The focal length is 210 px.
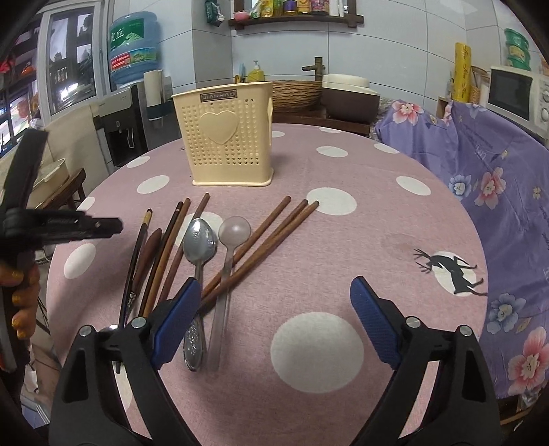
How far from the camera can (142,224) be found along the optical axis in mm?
245

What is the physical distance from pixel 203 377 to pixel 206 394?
14 mm

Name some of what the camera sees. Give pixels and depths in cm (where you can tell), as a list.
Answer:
- microwave [514, 96]
- basket [295, 93]: 74.7 cm
- pale spoon [233, 237]: 22.3 cm
- cream perforated utensil holder [226, 137]: 27.5 cm
- water dispenser [130, 113]
- purple flowered cover [497, 178]

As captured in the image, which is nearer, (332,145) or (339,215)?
(339,215)

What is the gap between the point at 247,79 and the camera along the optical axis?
3.388 ft

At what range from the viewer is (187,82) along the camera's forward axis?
81.4 cm

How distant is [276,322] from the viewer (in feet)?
0.507

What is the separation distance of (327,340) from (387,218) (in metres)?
0.183

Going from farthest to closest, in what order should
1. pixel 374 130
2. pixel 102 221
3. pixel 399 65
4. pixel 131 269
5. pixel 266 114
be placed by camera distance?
pixel 399 65 → pixel 374 130 → pixel 266 114 → pixel 131 269 → pixel 102 221

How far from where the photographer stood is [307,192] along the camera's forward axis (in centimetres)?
30.6

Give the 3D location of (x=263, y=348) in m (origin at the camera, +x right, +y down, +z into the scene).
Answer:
(-0.009, 0.095, 0.138)

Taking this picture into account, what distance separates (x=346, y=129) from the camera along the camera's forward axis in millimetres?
724

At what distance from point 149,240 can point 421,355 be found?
0.846 ft

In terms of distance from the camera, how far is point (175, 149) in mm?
505

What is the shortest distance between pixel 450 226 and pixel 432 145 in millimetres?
577

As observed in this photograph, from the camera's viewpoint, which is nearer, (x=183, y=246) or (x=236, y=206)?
(x=183, y=246)

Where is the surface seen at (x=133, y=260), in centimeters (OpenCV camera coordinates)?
(-15.9, 4.4, 19.7)

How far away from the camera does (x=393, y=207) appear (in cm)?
27.3
